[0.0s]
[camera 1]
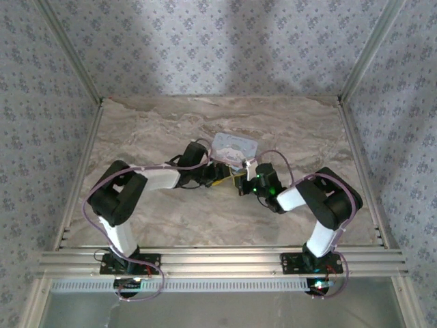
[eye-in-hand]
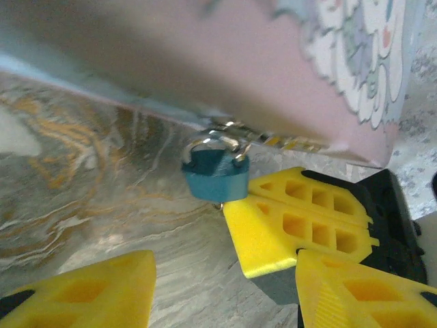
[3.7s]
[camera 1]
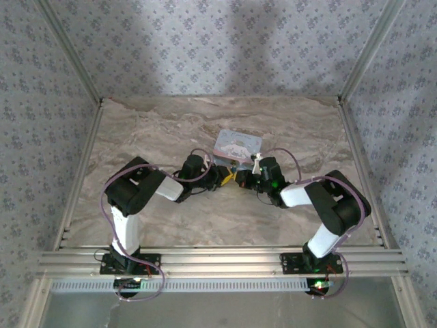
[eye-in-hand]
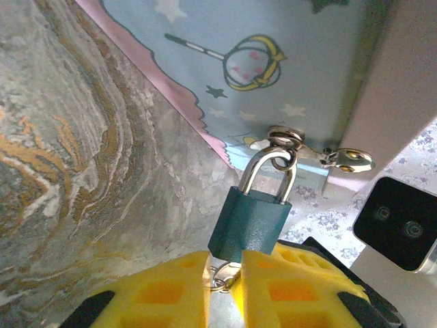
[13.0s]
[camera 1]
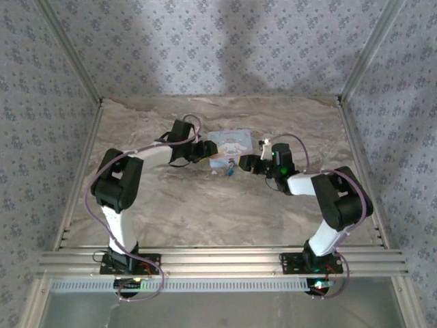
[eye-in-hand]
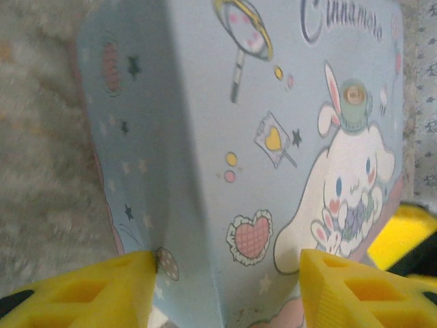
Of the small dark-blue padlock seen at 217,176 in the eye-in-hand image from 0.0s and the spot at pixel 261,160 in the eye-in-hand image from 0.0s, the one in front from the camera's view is the small dark-blue padlock seen at 217,176 in the eye-in-hand image from 0.0s.
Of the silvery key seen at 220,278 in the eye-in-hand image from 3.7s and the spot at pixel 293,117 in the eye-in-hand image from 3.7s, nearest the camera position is the spot at pixel 293,117 in the eye-in-hand image from 3.7s.
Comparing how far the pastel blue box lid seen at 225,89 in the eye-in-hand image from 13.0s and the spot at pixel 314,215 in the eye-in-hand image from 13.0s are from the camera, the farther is the spot at pixel 314,215 in the eye-in-hand image from 13.0s.
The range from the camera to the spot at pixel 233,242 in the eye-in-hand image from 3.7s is 89 mm.
